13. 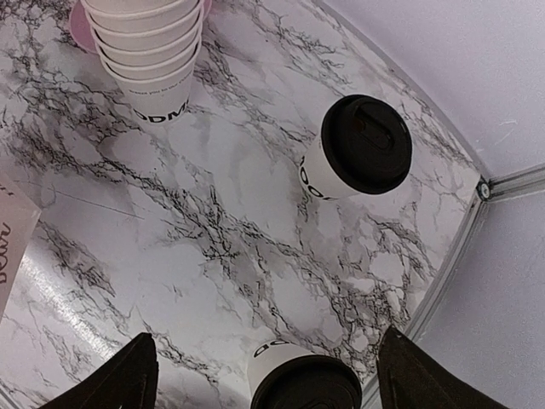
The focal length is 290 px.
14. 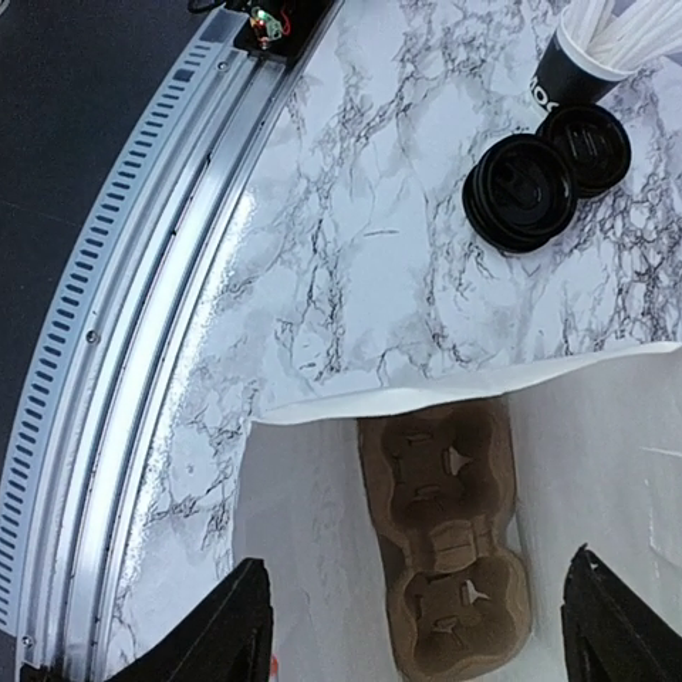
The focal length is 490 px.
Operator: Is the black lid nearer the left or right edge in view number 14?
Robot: right
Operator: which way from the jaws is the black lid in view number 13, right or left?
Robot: right
